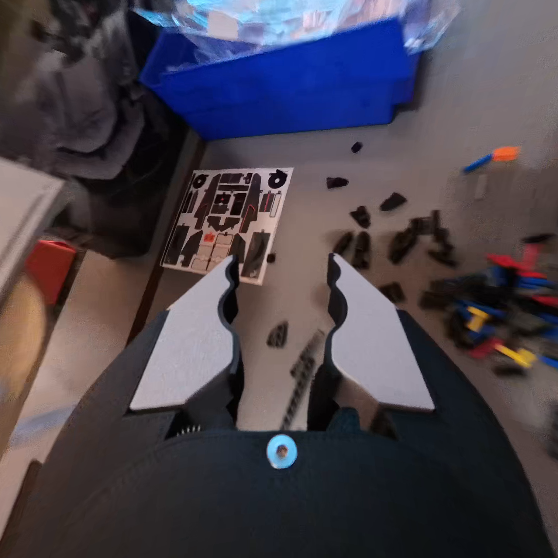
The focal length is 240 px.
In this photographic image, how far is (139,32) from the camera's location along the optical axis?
0.314m

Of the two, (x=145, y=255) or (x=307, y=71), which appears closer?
(x=307, y=71)

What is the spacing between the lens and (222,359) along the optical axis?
0.239 ft

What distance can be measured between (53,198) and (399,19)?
0.258 metres

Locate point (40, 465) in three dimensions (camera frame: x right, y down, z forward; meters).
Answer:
(-0.297, 0.234, 0.310)

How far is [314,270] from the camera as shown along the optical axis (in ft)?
0.825

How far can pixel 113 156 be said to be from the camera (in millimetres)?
300

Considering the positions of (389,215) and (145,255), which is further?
(145,255)

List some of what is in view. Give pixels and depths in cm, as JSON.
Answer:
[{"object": "sticker sheet", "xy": [227, 223], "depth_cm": 31.4}, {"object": "blue bin", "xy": [292, 94], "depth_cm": 26.0}]

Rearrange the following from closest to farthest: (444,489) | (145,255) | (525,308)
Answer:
1. (444,489)
2. (525,308)
3. (145,255)

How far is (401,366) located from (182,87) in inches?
14.03

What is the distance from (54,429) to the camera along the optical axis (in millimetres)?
319

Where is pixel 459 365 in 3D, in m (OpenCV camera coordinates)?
(0.139, 0.067, 0.184)

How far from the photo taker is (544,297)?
0.562 ft

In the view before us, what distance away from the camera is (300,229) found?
27.2 cm

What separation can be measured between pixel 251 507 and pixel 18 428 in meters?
0.496

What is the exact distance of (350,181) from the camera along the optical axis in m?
0.267

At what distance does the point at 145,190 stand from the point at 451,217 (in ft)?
1.200
